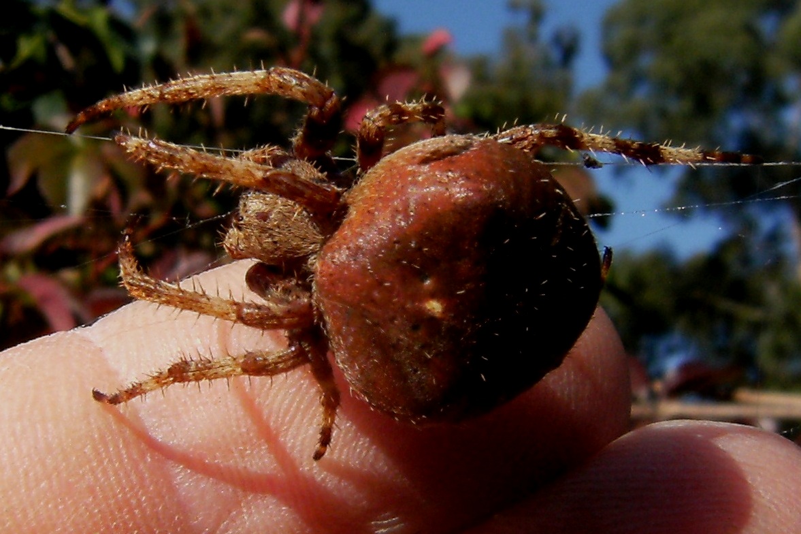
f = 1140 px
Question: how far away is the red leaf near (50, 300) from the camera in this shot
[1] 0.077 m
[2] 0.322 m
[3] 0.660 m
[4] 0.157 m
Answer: 3

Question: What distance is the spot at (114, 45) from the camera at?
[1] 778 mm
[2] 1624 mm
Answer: 1

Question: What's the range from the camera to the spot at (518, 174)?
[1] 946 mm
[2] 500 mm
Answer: 2

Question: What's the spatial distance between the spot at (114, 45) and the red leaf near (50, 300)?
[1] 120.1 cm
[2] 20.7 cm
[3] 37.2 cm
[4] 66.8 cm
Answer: 2

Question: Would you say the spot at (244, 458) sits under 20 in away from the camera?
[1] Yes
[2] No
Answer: 2

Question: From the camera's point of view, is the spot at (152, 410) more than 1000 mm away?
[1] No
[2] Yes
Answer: 1

